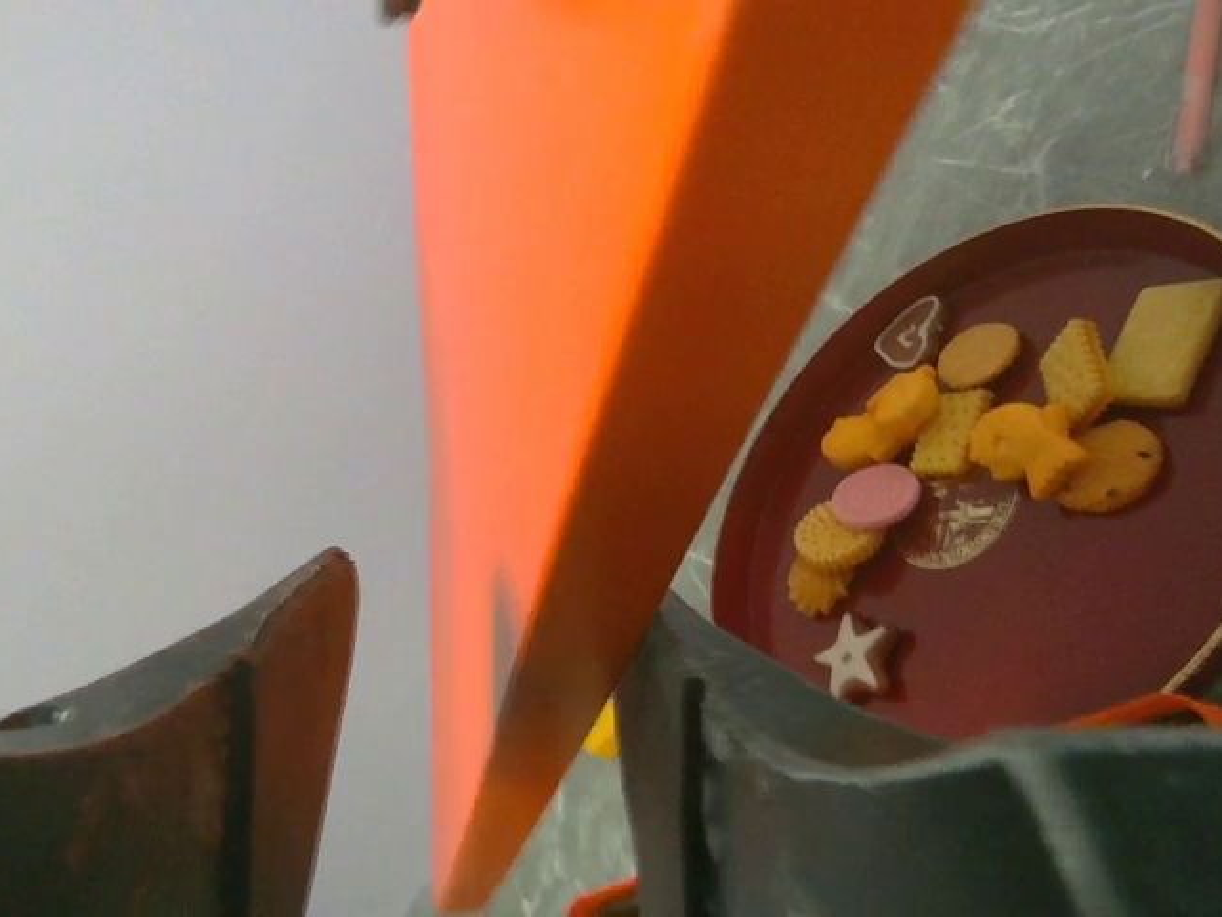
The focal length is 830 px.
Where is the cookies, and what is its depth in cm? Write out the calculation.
Pixel: (1024, 440)
Edges: (997, 478), (1062, 408)
Apparent size = √((1062 - 997)² + (478 - 408)²) = 96 px
True size ≈ 4.0 cm
Depth = focal length · true size / apparent size = 830 · 4.0 / 96 = 34.6 cm
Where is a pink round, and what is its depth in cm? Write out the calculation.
Pixel: (875, 497)
Edges: (836, 517), (915, 478)
Apparent size = √((915 - 836)² + (517 - 478)²) = 88 px
True size ≈ 4.4 cm
Depth = focal length · true size / apparent size = 830 · 4.4 / 88 = 41.5 cm
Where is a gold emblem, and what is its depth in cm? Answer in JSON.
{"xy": [957, 520], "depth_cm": 39.6}
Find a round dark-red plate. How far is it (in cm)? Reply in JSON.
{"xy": [1158, 574], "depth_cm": 30.6}
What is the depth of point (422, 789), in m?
0.72
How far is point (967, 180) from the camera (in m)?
0.51
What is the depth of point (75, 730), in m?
0.07
